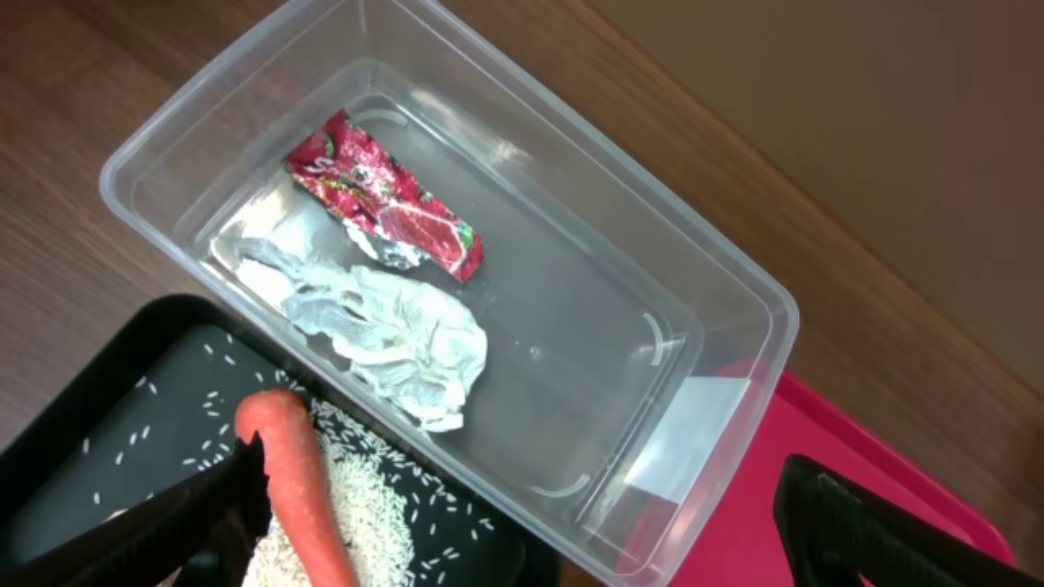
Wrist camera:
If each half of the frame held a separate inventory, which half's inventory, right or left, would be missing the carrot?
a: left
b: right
b
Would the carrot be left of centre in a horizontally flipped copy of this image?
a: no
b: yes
a
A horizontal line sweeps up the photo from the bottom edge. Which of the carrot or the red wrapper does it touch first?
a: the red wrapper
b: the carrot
b
